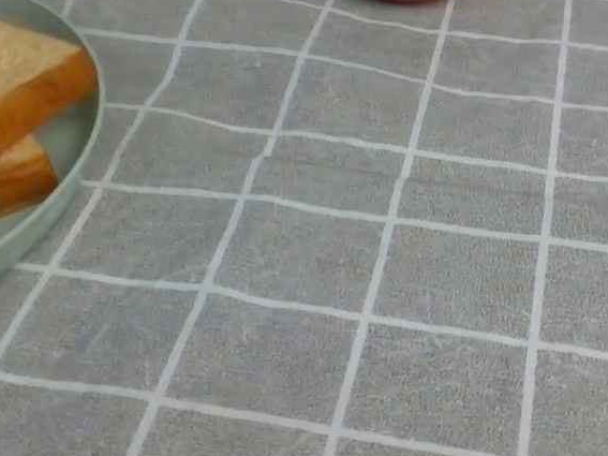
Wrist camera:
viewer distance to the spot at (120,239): 12.0 inches.
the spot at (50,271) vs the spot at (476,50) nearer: The spot at (50,271).
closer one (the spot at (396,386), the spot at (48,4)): The spot at (396,386).
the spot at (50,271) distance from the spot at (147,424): 2.6 inches.
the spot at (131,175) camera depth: 12.8 inches.
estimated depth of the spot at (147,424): 10.0 inches.
